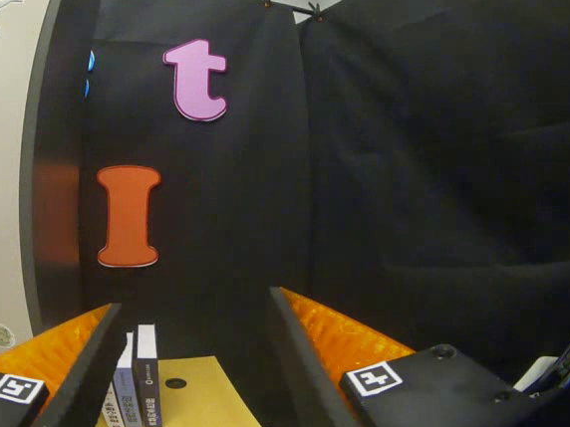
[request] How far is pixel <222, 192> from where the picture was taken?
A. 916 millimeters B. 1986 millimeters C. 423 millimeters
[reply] A
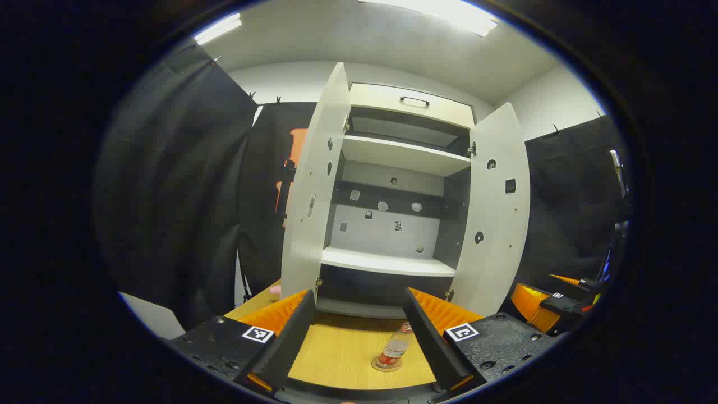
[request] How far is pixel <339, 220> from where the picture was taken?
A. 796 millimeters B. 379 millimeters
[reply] A
